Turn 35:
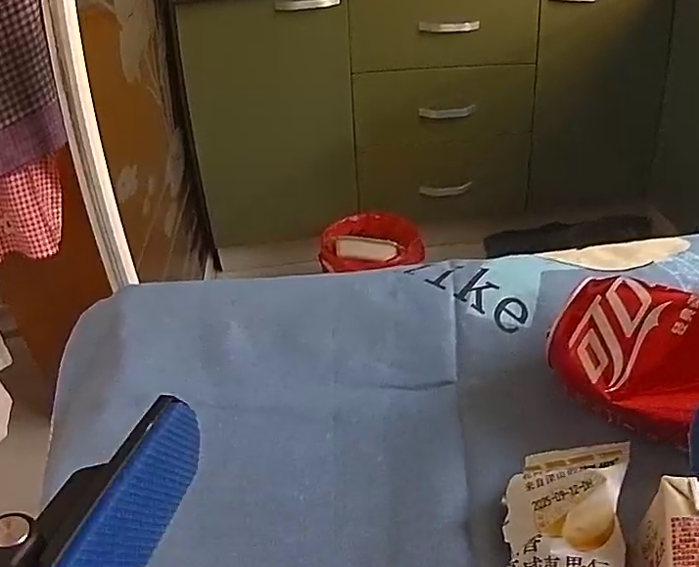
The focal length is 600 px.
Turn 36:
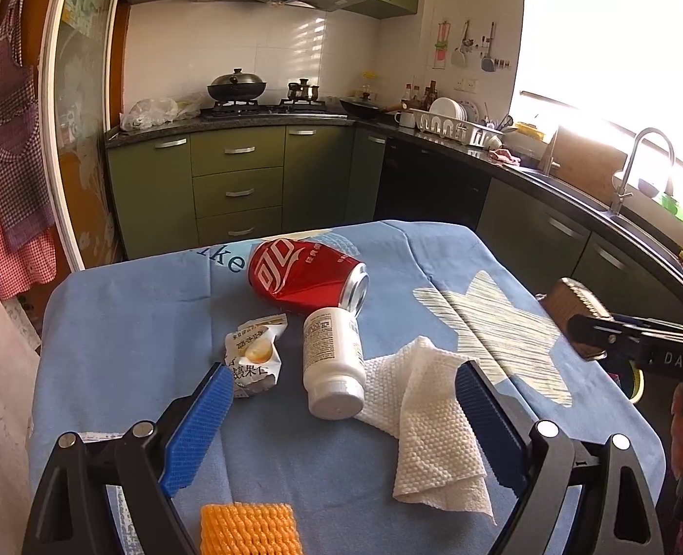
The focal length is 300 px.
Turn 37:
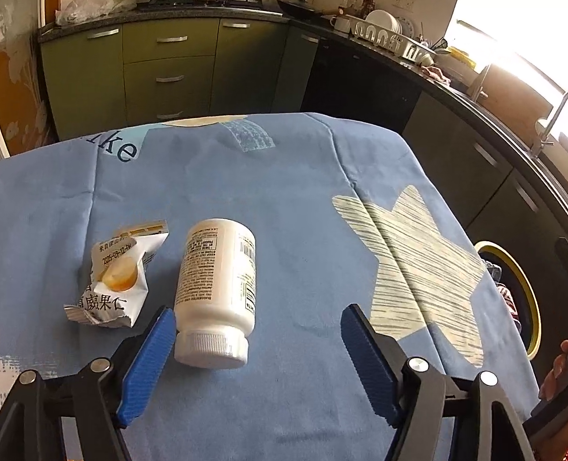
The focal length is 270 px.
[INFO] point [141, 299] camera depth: 0.133 m
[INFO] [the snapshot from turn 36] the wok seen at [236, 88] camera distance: 1.210 m
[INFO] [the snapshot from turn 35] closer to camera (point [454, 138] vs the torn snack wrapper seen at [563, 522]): the torn snack wrapper seen at [563, 522]
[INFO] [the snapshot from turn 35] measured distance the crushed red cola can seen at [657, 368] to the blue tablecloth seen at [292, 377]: 0.181 m
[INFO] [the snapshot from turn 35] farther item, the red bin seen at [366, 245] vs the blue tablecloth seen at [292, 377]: the red bin
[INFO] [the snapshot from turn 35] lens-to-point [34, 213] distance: 0.835 m
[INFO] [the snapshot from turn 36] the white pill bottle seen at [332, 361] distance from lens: 0.200 m
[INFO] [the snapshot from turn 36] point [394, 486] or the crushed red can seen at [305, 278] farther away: the crushed red can seen at [305, 278]
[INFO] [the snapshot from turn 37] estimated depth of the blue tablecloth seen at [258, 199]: 0.242 m
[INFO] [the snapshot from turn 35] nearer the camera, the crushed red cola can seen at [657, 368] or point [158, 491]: point [158, 491]
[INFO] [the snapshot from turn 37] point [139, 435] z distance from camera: 0.104 m
